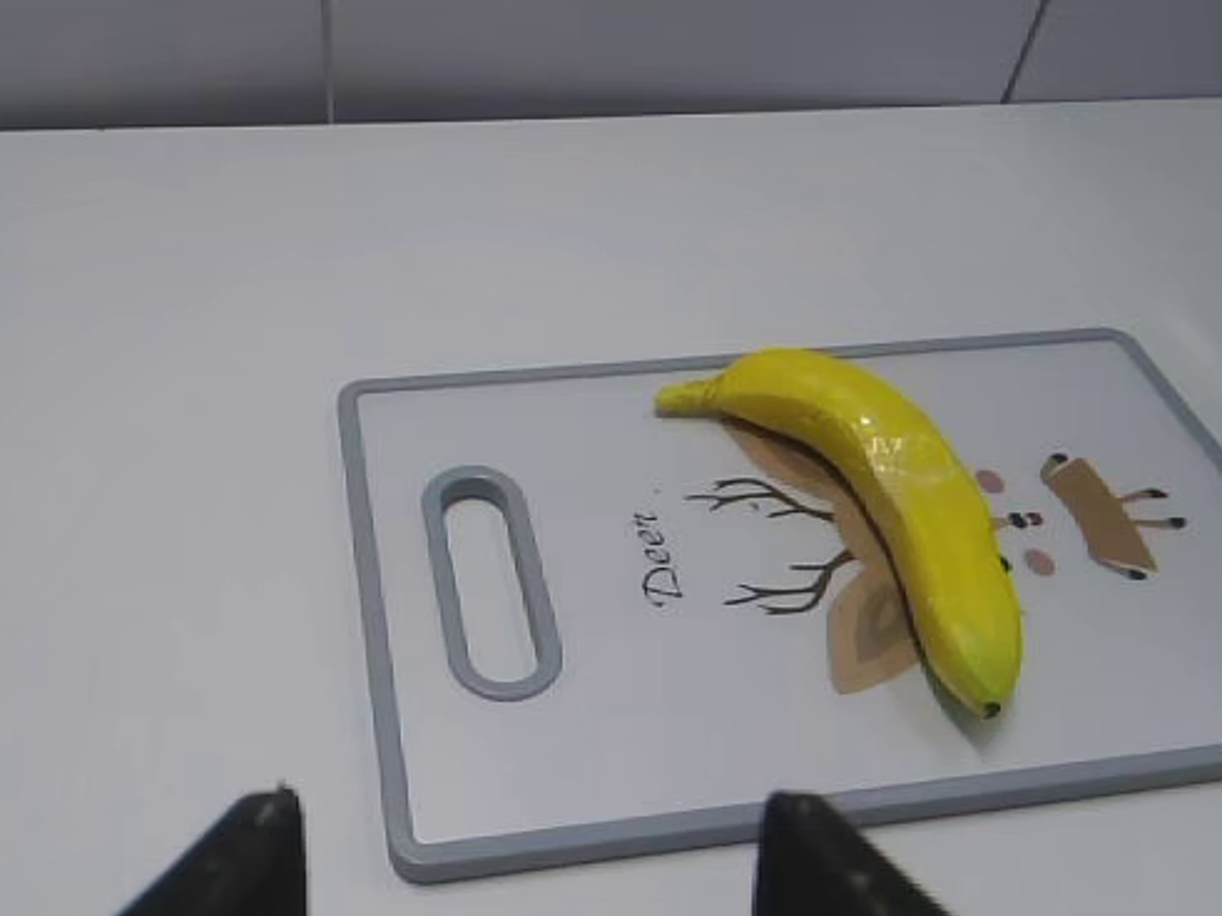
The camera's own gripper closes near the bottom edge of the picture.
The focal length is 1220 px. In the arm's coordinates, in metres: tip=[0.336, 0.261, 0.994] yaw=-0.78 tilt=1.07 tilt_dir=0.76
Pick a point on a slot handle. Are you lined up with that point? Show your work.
Slot handle: pixel (491, 581)
Spot straight below the gripper: below the picture
Gap right in the picture ≈ 0.003 m
Gap up in the picture ≈ 0.233 m
Picture right, in the arm's axes = (cos(yaw), sin(yaw)) = (cos(-0.78), sin(-0.78)) = (0.711, -0.703)
Picture up, in the arm's axes = (-sin(yaw), cos(yaw)) = (0.703, 0.711)
Move = gap right · picture right + gap up · picture up = 0.003 · (0.711, -0.703) + 0.233 · (0.703, 0.711) = (0.166, 0.164) m
Target = tip + move = (0.336, 0.261) + (0.166, 0.164) = (0.502, 0.425) m
Length of the move = √(0.166² + 0.164²) = 0.233 m
Lined up (within 0.02 m)? 0.233 ≥ 0.02, so no
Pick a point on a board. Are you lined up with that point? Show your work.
Board: pixel (391, 648)
Spot straight below the gripper: below the picture
Gap right in the picture ≈ -0.031 m
Gap up in the picture ≈ 0.199 m
Picture right, in the arm's axes = (cos(yaw), sin(yaw)) = (cos(-0.78), sin(-0.78)) = (0.711, -0.703)
Picture up, in the arm's axes = (-sin(yaw), cos(yaw)) = (0.703, 0.711)
Move = gap right · picture right + gap up · picture up = -0.031 · (0.711, -0.703) + 0.199 · (0.703, 0.711) = (0.118, 0.163) m
Target = tip + move = (0.336, 0.261) + (0.118, 0.163) = (0.454, 0.424) m
Length of the move = √(0.118² + 0.163²) = 0.201 m
Lined up (within 0.02 m)? 0.201 ≥ 0.02, so no
